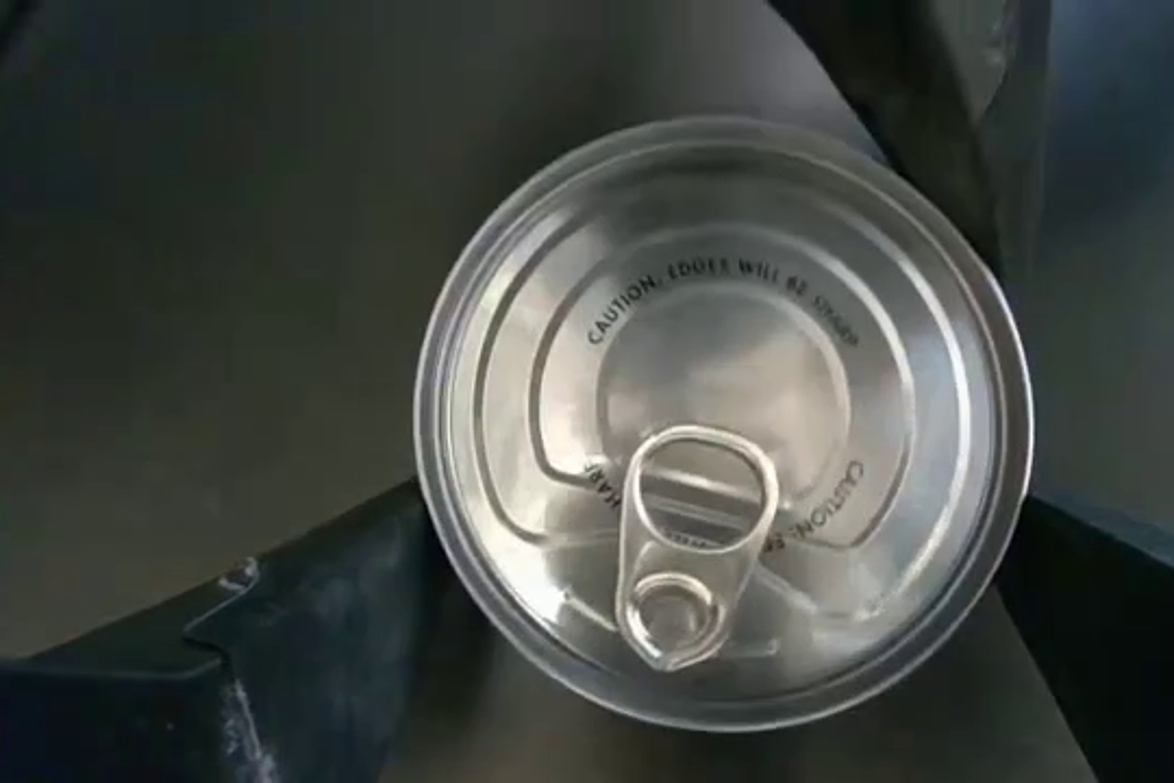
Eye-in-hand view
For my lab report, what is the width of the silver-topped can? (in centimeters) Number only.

8.1

